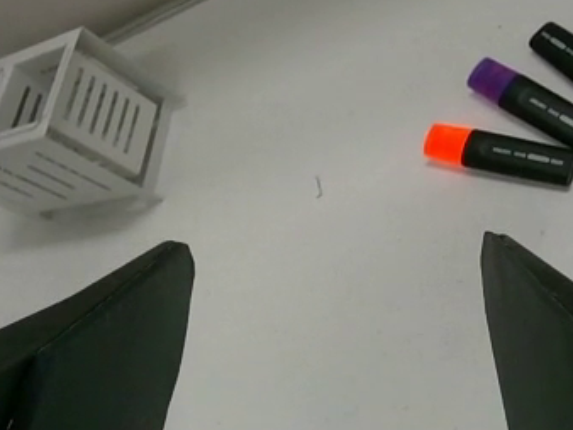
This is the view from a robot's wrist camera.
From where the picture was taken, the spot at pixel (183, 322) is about 0.147 m away.
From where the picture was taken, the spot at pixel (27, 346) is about 0.092 m away.
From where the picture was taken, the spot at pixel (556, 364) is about 0.092 m away.
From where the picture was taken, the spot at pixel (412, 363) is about 0.424 m away.
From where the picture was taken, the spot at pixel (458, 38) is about 0.494 m away.
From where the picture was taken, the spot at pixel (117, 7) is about 0.822 m away.
